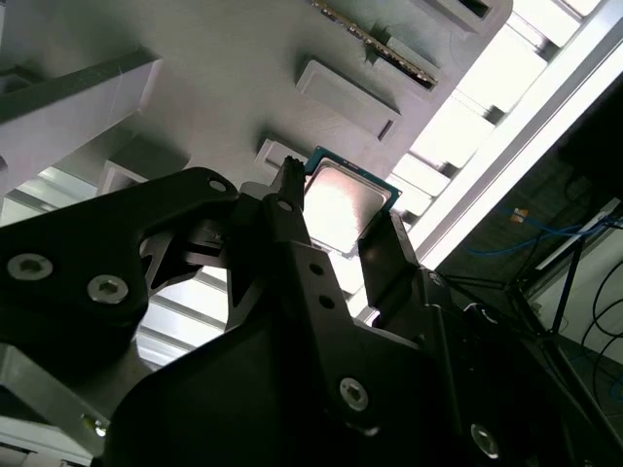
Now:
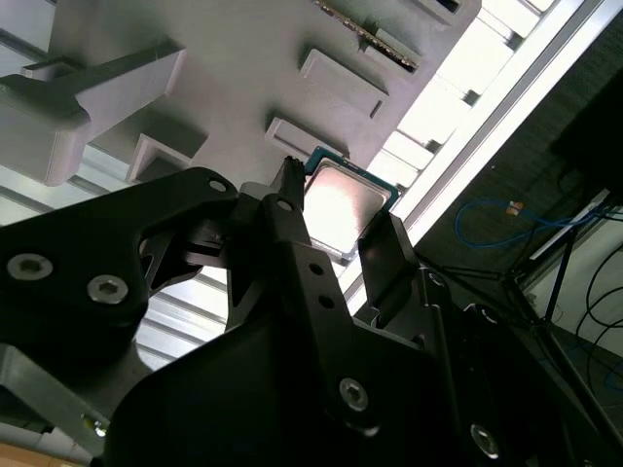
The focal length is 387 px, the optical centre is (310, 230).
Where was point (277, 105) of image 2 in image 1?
[270, 125]
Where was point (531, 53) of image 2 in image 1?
[569, 65]
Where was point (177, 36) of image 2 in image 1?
[151, 44]
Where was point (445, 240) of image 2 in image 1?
hidden
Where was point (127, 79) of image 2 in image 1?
[76, 101]
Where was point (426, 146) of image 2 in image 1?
[441, 169]
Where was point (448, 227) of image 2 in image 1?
hidden
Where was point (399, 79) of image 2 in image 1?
[413, 96]
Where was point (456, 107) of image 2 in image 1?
[476, 126]
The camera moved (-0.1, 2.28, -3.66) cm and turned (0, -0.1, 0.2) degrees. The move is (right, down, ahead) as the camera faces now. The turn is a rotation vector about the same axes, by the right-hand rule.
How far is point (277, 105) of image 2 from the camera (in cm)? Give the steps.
Same point in image 1: (270, 125)
Lens distortion: small
Corrected for the turn = (270, 125) rotated by (0, 0.1, -0.2) degrees = (270, 125)
Disparity in y = 125 - 105 = 20 px
Pixels from centre = 125 - 230 = -105 px
Depth = (focal length * move down - pixels from centre * move ahead) / disparity = (387 * 2.28 - (-105) * (-3.66)) / 20 = (882.36 - 384.3) / 20 = 498.06 / 20 = 24.9 cm
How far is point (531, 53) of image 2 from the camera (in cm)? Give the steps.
Same point in image 1: (569, 65)
Lens distortion: small
Corrected for the turn = (569, 65) rotated by (0, 0.1, -0.2) degrees = (569, 64)
Disparity in x = 569 - 531 = 38 px
Pixels from centre = 569 - 310 = 259 px
Depth = (focal length * move right - pixels from centre * move ahead) / disparity = (387 * (-0.1) - 259 * (-3.66)) / 38 = (-38.7 - (-947.94)) / 38 = 909.24 / 38 = 23.9 cm
